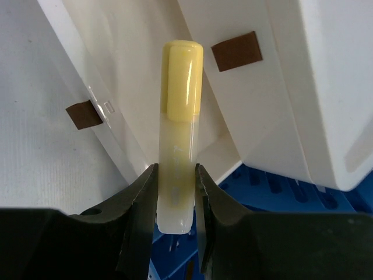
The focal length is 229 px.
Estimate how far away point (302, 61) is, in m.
0.14
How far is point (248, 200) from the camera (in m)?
0.25
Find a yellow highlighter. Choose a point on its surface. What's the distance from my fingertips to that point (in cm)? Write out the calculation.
Where the fingertips would meet: pixel (176, 168), depth ~ 14.9 cm
Yellow highlighter: pixel (178, 146), depth ~ 13.2 cm
Ahead = object depth - fingertip depth = 13.2 - 14.9 = -1.7 cm
Right of the fingertips ~ 0.1 cm
Down from the fingertips ~ -1.5 cm
Straight-line distance = sqrt(ahead**2 + right**2 + down**2) = sqrt((-1.7)**2 + 0.1**2 + (-1.5)**2) = 2.3 cm
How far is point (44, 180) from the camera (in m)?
0.27
